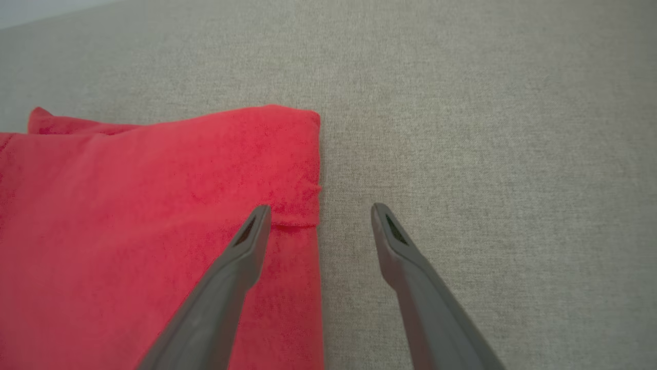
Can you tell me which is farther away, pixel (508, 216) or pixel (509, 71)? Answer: pixel (509, 71)
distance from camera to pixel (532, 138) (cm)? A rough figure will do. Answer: 15 centimetres
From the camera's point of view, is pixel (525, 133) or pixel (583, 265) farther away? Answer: pixel (525, 133)
